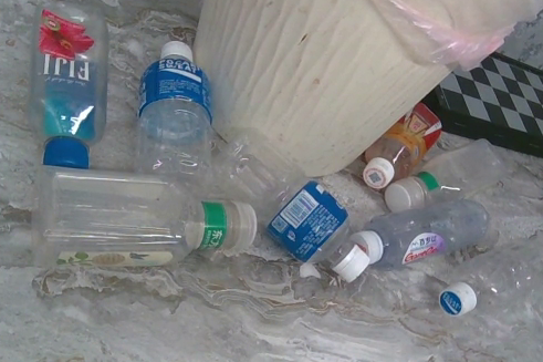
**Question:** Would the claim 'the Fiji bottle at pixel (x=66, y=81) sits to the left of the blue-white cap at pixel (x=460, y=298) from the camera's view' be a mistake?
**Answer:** no

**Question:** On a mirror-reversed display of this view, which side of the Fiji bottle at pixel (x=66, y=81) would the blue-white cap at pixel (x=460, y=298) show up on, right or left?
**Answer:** left

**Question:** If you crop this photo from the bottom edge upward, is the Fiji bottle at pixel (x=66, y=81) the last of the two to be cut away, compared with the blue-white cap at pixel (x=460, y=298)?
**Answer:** yes

